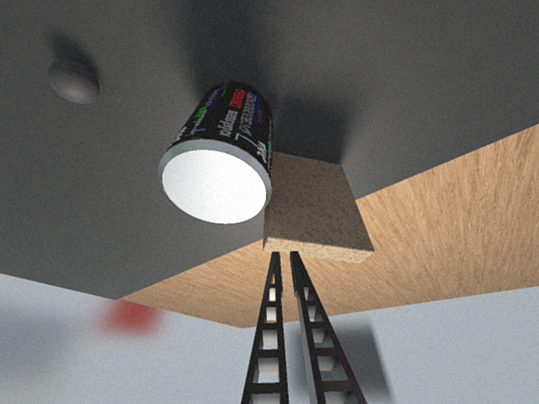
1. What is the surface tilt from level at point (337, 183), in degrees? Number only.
90
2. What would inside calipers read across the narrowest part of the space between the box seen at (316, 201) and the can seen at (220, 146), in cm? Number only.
1.3
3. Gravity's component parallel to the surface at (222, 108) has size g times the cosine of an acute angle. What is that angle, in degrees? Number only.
0
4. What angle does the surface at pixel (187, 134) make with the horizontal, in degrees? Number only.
89
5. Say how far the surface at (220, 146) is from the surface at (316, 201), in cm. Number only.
11.3
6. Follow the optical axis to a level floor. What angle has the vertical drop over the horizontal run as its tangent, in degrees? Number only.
43
